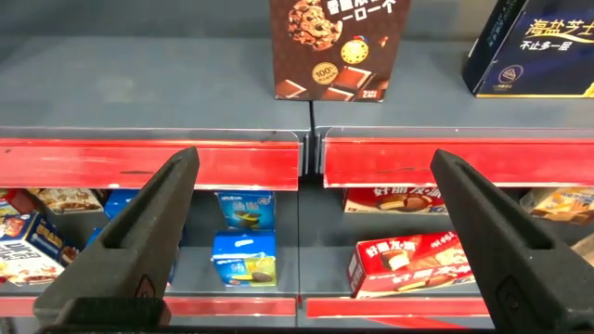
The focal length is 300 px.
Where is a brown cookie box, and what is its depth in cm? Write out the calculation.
Location: (339, 46)
Edge pixels: (273, 51), (396, 51)
Apparent size = 396 - 273 = 123 px
Physical size ~ 9.0 cm
Distance from the camera = focal length * physical size / apparent size = 300 * 9.0 / 123 = 22.0 cm
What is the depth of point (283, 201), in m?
0.65
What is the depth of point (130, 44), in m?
0.31
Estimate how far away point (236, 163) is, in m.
0.24
